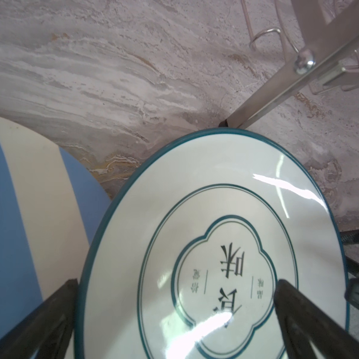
| tool tip to the teal-rimmed plate at 201,232 along axis | 4.7 cm |
| the teal-rimmed plate at 201,232 side-to-side offset | right: 1.9 cm |
